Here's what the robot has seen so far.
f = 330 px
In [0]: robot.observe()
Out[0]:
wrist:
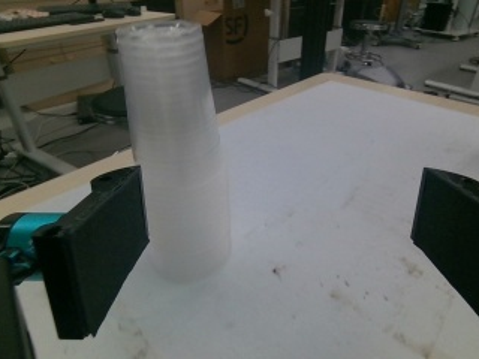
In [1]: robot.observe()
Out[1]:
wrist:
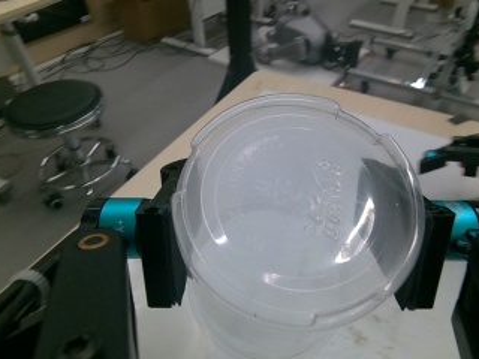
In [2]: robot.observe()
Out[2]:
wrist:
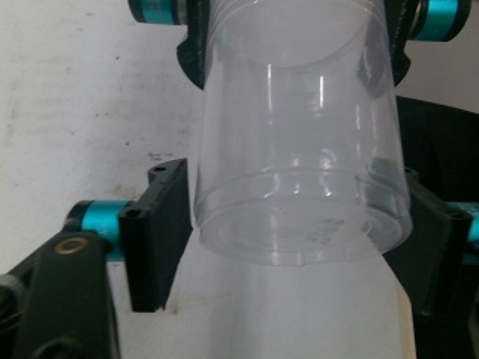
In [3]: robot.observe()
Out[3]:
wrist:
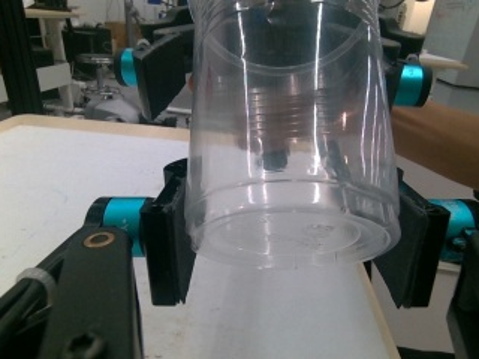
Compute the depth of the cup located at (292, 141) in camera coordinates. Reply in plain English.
That's 0.08 m.
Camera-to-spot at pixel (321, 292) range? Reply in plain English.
0.27 m, roughly.
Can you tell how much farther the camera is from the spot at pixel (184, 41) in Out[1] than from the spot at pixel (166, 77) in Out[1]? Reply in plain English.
That's about 0.32 m.
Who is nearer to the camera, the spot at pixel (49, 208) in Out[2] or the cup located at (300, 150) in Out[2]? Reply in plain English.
The cup located at (300, 150) in Out[2] is nearer.
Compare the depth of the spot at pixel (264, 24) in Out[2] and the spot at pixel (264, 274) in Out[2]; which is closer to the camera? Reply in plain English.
The spot at pixel (264, 24) in Out[2].
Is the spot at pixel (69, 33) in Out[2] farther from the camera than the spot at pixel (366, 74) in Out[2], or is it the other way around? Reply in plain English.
The spot at pixel (69, 33) in Out[2] is more distant.
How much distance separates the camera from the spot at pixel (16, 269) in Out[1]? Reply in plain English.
The camera is 1.13 m from the spot at pixel (16, 269) in Out[1].
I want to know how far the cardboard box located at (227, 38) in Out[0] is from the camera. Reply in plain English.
Looks like 2.40 m.
